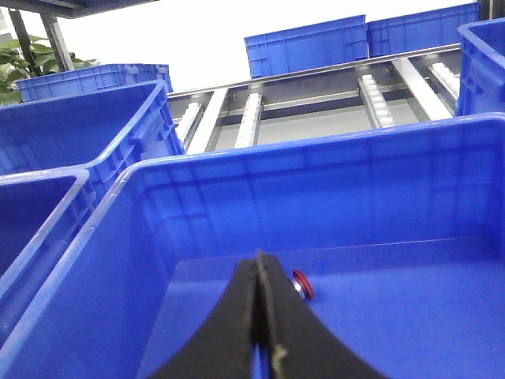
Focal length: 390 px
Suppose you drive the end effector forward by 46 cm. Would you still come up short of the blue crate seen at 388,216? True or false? false
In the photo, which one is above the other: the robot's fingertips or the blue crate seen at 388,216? In the photo, the blue crate seen at 388,216 is above the robot's fingertips.
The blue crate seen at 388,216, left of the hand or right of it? Should be right.
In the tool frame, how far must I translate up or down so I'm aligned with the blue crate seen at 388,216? Move 13.6 cm down.
